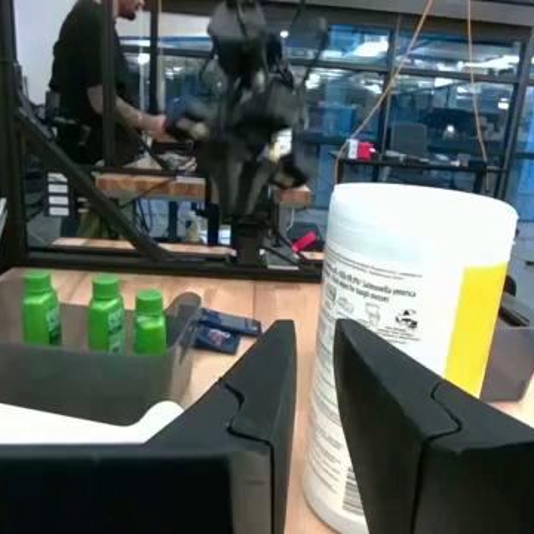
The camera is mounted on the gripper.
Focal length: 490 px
### Left/right offset of the green bottle at <40, 303> with respect to the end effector? I need it in inches. Round it. Digits only. Positive means right.
-9

### The white cylinder at <420, 239>, relative to the gripper: left side or right side?
right

### Robot, how far forward along the gripper's pointing direction is the green bottle at <40, 303> from your fingertips? I need it in inches. Round it. Digits only.
11

